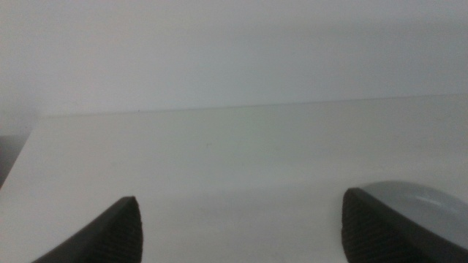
[request] Right or left: which way to slide the gripper toward the grey-blue dish at [420, 212]?
[reply] right
